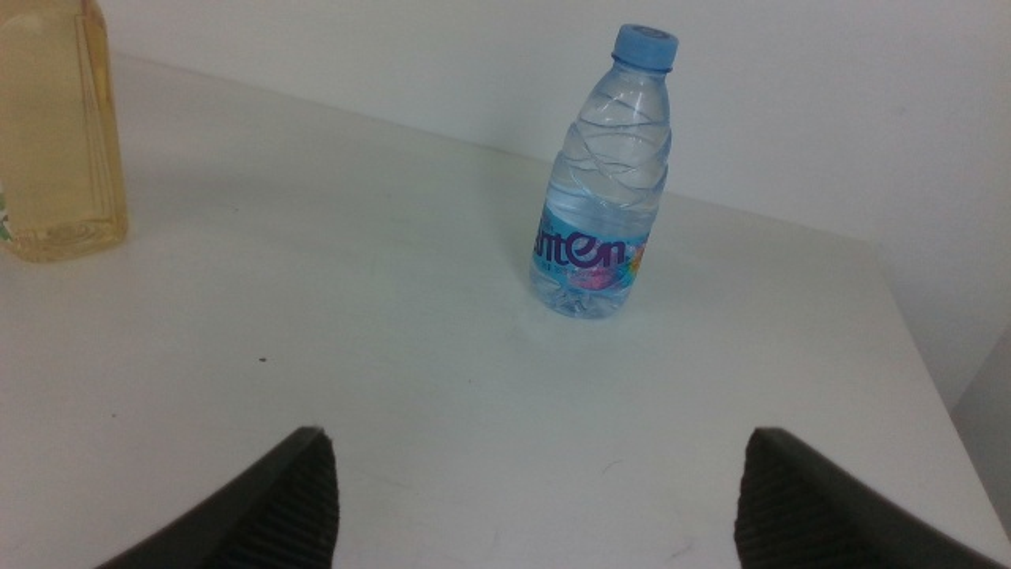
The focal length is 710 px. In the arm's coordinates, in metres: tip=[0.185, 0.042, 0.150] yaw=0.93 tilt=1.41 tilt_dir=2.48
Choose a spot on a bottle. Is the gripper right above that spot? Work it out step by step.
Bottle: pixel (608, 173)
Spot straight below the gripper: below the picture
Error right in the picture: about 0.054 m
Error up in the picture: about 0.272 m
Picture right, in the arm's axes = (cos(yaw), sin(yaw)) = (cos(0.93), sin(0.93)) = (0.598, 0.802)
Picture up, in the arm's axes = (-sin(yaw), cos(yaw)) = (-0.802, 0.598)
Move = error right * picture right + error up * picture up = 0.054 * (0.598, 0.802) + 0.272 * (-0.802, 0.598) = (-0.186, 0.206) m
Target = tip + move = (0.185, 0.042) + (-0.186, 0.206) = (-0.001, 0.248) m
Length of the move = sqrt((-0.186)^2 + 0.206^2) = 0.278 m
Lined up (within 0.02 m)? 0.278 >= 0.02, so no
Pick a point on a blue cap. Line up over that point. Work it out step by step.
Blue cap: pixel (643, 45)
Spot straight below the gripper: below the picture
Error right in the picture: about 0.057 m
Error up in the picture: about 0.280 m
Picture right, in the arm's axes = (cos(yaw), sin(yaw)) = (cos(0.93), sin(0.93)) = (0.598, 0.802)
Picture up, in the arm's axes = (-sin(yaw), cos(yaw)) = (-0.802, 0.598)
Move = error right * picture right + error up * picture up = 0.057 * (0.598, 0.802) + 0.280 * (-0.802, 0.598) = (-0.190, 0.213) m
Target = tip + move = (0.185, 0.042) + (-0.190, 0.213) = (-0.005, 0.255) m
Length of the move = sqrt((-0.190)^2 + 0.213^2) = 0.285 m
Lined up before the move (within 0.02 m)? 0.285 >= 0.02, so no
